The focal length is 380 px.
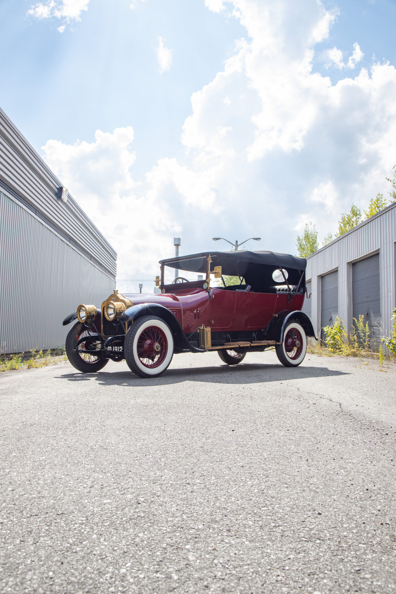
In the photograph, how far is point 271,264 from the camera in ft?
27.0

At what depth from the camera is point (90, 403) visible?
3.85m

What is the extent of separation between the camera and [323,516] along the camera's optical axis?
5.54 ft

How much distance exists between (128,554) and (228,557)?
36 cm

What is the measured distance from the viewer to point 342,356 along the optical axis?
1160 cm

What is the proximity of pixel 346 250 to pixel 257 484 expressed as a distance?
1390cm

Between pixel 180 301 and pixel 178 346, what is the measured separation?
2.62ft

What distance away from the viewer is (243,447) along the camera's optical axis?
2574 millimetres

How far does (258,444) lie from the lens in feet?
8.73

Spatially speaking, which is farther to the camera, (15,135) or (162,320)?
(15,135)

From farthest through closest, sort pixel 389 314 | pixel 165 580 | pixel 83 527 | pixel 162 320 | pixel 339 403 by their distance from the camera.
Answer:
pixel 389 314, pixel 162 320, pixel 339 403, pixel 83 527, pixel 165 580

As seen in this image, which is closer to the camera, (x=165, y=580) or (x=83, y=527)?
(x=165, y=580)

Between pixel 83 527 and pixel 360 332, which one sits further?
pixel 360 332

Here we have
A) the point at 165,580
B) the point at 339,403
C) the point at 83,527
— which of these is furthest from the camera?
the point at 339,403

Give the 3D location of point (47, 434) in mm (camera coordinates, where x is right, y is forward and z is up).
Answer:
(-1101, 2799, -1006)

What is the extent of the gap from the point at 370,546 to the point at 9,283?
11.3 m

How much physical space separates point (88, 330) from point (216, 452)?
4613 millimetres

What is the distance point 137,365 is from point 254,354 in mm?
7064

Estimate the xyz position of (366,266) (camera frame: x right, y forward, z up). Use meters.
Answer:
(5.80, 13.20, 1.06)

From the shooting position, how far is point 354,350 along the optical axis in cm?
1180

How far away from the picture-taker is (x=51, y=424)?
3059 mm

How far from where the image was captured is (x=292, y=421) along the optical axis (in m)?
3.27

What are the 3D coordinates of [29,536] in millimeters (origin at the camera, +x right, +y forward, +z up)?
(-661, 1505, -942)
